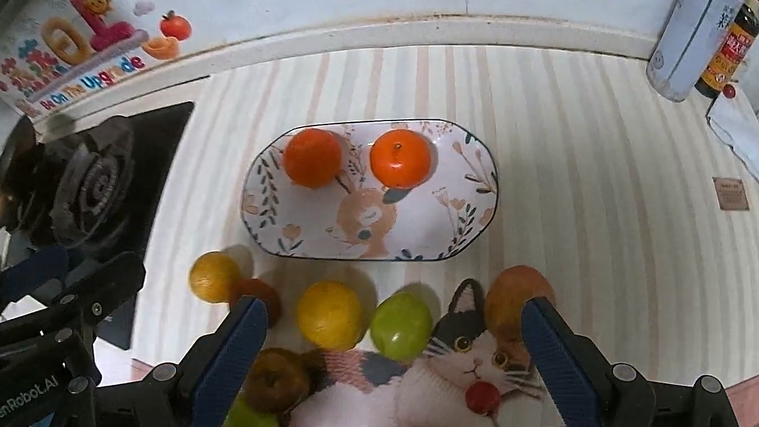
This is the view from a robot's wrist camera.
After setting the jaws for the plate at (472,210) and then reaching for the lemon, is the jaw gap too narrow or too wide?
too wide

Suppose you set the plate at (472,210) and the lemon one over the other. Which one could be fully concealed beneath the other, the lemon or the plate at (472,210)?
the lemon

